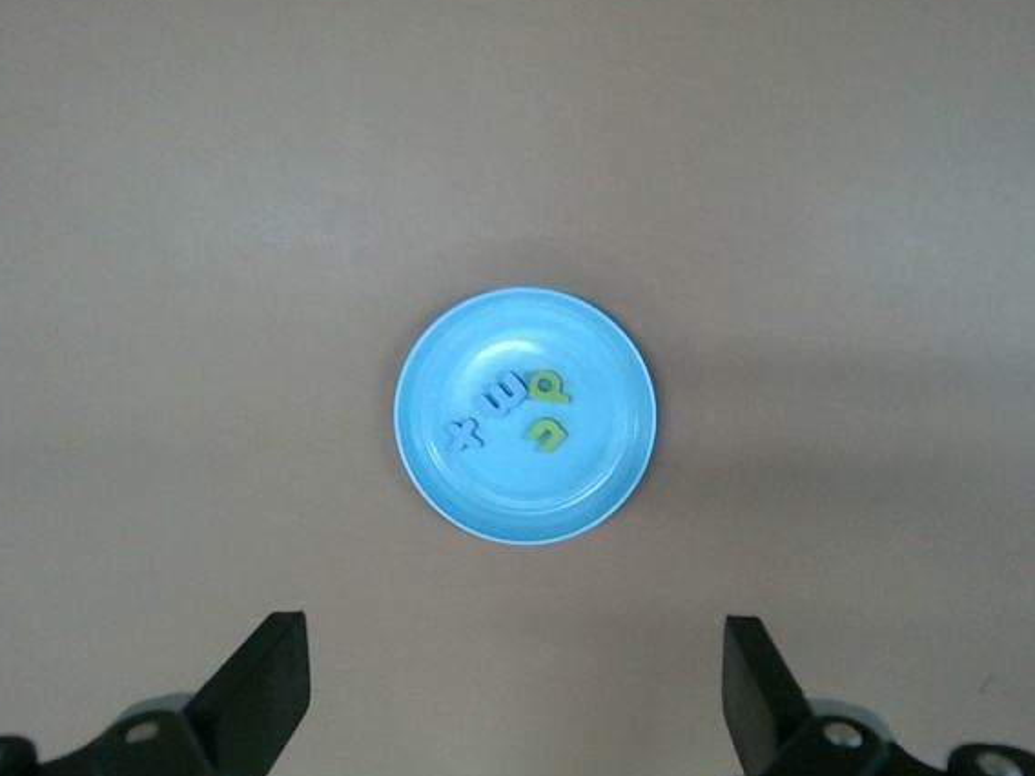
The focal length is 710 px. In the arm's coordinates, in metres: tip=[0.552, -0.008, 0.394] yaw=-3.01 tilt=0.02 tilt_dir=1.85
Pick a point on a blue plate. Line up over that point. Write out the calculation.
Blue plate: pixel (523, 394)
Going straight down, the gripper lands at: (545, 413)
Offset right in the image ≈ -0.017 m
Offset up in the image ≈ 0.015 m
Image right, in the arm's axes = (cos(yaw), sin(yaw)) = (cos(-3.01), sin(-3.01)) = (-0.991, -0.131)
Image up, in the arm's axes = (-sin(yaw), cos(yaw)) = (0.131, -0.991)
Move = offset right × image right + offset up × image up = -0.017 × (-0.991, -0.131) + 0.015 × (0.131, -0.991) = (0.019, -0.013) m
Target = tip + move = (0.552, -0.008) + (0.019, -0.013) = (0.571, -0.021) m
Length of the move = √(0.019² + (-0.013)²) = 0.023 m
Lined up already (within 0.02 m)? 0.023 ≥ 0.02, so no
